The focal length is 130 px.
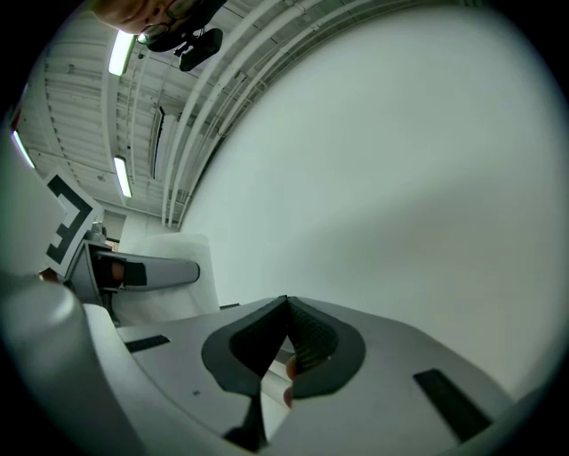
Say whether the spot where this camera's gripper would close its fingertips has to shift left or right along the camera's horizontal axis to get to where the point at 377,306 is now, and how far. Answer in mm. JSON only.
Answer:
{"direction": "right", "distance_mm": 129}

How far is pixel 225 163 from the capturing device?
0.920 meters

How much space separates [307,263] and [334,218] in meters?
0.094

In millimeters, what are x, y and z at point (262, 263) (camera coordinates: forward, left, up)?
(333, 60, -87)

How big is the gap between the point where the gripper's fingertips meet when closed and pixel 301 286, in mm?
147

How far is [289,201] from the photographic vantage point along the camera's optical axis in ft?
1.018

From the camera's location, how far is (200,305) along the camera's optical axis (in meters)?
0.123

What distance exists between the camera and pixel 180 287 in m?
0.113

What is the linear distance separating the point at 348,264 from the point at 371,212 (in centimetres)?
8.5

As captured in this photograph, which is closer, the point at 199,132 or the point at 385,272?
the point at 385,272

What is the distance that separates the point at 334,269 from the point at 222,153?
141.0cm

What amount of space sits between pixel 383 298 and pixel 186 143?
6.723 ft

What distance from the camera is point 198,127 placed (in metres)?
1.098

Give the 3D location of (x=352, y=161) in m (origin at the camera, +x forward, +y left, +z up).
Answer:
(0.217, -0.120, 0.122)

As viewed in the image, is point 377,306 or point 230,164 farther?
point 230,164

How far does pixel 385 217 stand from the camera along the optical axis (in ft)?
0.543

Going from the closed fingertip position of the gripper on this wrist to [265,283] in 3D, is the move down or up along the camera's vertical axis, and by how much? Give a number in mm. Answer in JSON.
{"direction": "down", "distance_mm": 79}

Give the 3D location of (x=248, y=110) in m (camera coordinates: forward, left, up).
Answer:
(1.003, 0.358, 1.108)

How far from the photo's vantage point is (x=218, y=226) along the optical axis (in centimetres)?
65.5

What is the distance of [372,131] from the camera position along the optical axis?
7.65 inches

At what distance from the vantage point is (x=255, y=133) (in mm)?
632

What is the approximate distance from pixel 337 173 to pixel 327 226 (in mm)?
105

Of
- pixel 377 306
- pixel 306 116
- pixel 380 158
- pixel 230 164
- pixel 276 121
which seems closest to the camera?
pixel 377 306

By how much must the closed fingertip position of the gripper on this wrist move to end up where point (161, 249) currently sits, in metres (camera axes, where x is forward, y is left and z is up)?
(0.006, 0.127, 0.030)

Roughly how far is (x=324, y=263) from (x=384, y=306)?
0.111m

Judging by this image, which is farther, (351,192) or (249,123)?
(249,123)

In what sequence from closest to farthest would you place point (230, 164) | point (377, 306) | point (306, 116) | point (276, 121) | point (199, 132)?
point (377, 306) → point (306, 116) → point (276, 121) → point (230, 164) → point (199, 132)
